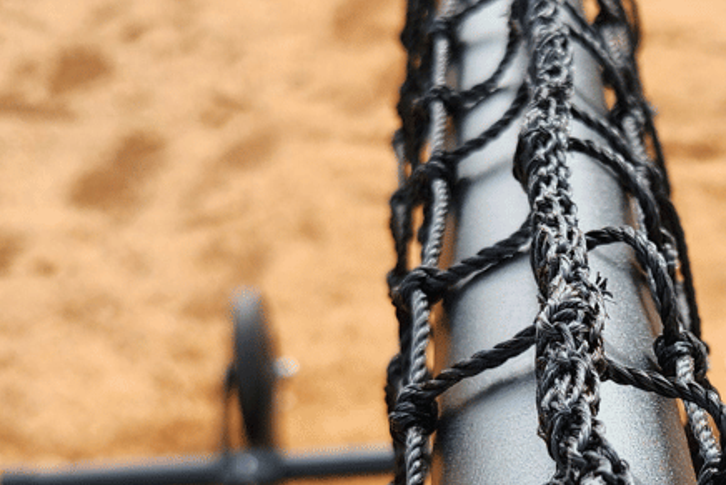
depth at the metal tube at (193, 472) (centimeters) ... 190.1
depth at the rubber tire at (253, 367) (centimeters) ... 186.1
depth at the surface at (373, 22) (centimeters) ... 270.7
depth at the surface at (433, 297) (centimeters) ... 114.5
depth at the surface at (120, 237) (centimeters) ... 224.2
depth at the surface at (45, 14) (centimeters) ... 270.7
